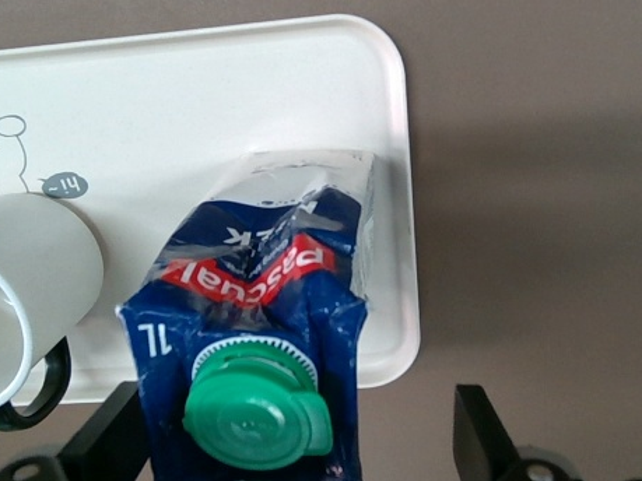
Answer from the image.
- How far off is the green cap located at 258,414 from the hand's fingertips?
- The gap is 0.042 m.
